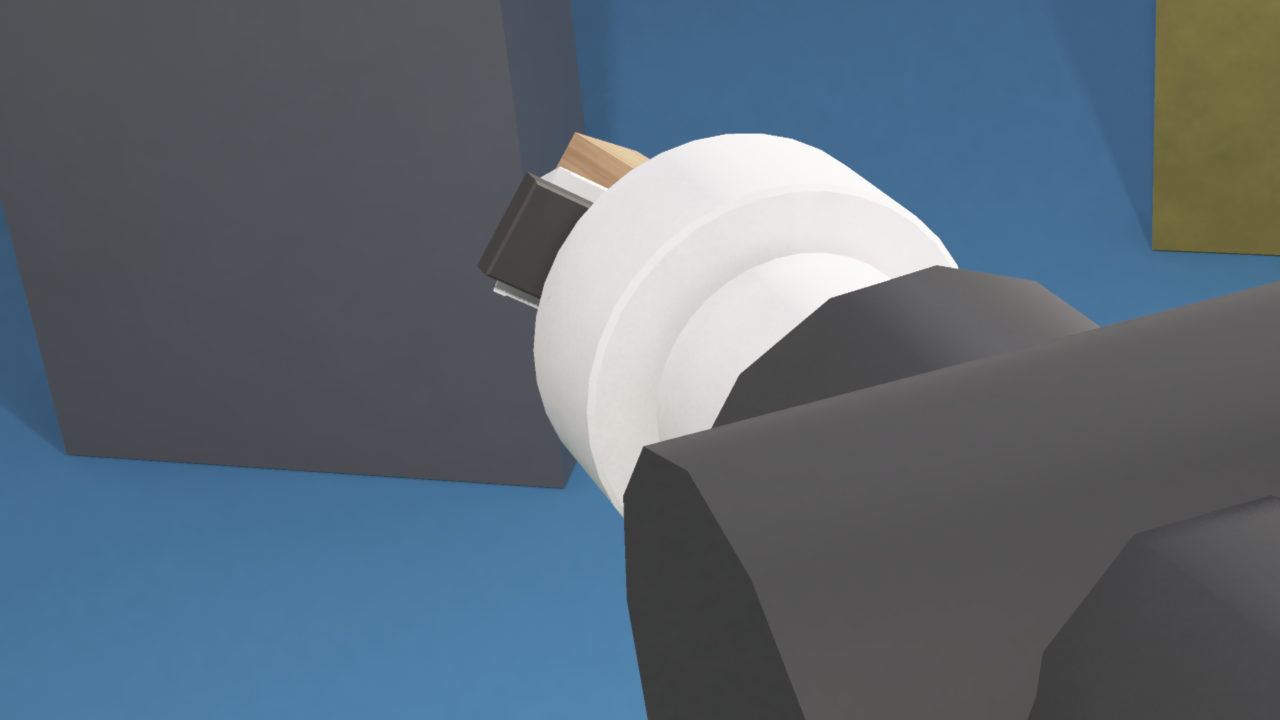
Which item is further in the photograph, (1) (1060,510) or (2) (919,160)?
(2) (919,160)

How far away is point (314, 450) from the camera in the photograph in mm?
2219

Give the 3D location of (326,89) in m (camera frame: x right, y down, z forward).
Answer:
(-0.238, -0.206, 2.015)

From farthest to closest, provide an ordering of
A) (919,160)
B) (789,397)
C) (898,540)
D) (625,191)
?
(919,160) > (625,191) > (789,397) > (898,540)

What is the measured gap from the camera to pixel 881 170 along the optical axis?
8.451ft

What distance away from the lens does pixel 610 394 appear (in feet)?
1.46

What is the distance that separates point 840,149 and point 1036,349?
228.0cm

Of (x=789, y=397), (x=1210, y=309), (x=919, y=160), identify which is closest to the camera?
(x=1210, y=309)

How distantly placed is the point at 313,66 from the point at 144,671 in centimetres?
48.1

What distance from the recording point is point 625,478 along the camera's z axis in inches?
17.81

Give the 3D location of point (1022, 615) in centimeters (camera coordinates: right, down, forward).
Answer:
(4.4, 2.9, 30.3)

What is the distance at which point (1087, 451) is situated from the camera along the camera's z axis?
318mm

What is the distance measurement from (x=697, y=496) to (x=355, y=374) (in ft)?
6.10

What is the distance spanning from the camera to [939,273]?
39.6 cm

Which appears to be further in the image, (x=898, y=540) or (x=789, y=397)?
(x=789, y=397)

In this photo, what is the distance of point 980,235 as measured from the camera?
2458 mm

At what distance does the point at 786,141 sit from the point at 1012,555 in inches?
6.95

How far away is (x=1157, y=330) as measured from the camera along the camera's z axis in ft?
1.14

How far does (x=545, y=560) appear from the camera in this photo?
210.6 centimetres

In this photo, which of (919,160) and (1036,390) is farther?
(919,160)

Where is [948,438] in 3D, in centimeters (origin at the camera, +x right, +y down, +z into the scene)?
(3.8, 1.0, 32.3)

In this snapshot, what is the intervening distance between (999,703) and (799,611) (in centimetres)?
2.5

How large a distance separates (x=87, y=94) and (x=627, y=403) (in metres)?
1.69
